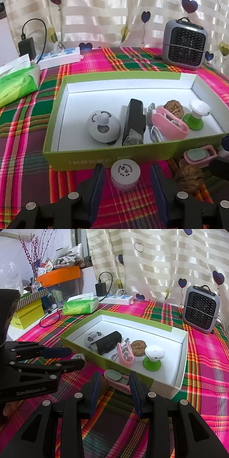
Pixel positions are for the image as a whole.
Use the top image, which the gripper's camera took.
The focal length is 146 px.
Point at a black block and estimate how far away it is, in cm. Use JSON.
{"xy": [133, 121], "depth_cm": 15.6}
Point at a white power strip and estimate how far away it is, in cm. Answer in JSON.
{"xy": [60, 57], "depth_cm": 31.5}
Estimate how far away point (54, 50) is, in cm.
32.5
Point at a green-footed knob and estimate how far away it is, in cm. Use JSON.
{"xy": [197, 116], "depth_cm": 18.0}
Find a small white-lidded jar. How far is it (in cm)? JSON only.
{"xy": [125, 174], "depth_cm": 12.4}
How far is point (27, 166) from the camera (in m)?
0.136
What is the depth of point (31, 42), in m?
0.282
